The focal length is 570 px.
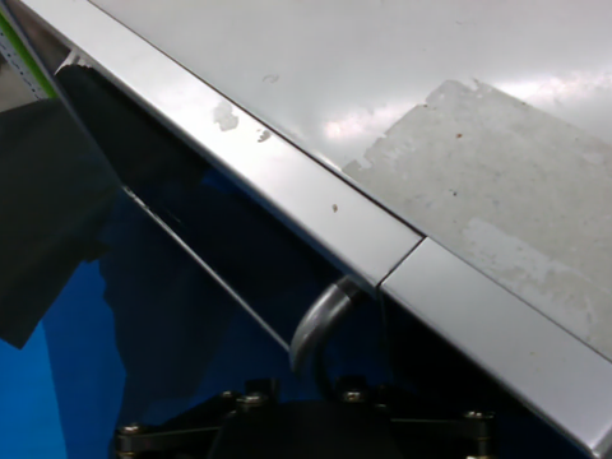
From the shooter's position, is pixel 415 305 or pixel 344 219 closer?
pixel 415 305

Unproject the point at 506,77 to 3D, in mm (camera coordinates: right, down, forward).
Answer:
(80, -61, 231)

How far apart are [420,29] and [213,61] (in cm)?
9.5

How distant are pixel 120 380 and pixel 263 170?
32.3 centimetres

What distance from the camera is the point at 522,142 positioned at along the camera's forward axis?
8.31 inches

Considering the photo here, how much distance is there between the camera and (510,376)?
0.164 meters

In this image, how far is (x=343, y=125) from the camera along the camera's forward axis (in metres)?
0.232

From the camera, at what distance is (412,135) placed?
0.223 meters

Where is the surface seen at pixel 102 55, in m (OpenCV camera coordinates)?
(-0.102, -0.087, 0.291)

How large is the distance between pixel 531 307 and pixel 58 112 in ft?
2.192

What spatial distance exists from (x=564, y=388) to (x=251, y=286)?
26.6cm

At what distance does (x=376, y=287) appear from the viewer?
0.625ft

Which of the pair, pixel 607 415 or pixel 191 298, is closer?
pixel 607 415

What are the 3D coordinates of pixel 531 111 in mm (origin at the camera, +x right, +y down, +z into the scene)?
(85, -45, 219)

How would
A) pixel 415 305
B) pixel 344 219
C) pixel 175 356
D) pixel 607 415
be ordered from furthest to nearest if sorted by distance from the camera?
pixel 175 356 → pixel 344 219 → pixel 415 305 → pixel 607 415

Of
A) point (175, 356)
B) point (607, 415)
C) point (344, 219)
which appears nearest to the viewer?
point (607, 415)

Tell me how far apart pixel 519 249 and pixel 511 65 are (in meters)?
0.088

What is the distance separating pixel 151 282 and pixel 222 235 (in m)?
0.201

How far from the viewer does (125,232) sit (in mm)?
574

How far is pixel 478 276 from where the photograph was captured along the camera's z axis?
0.184 meters

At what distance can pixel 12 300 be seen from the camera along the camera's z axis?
54.8 centimetres

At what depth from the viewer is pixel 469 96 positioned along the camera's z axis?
9.00 inches

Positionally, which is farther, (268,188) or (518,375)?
(268,188)
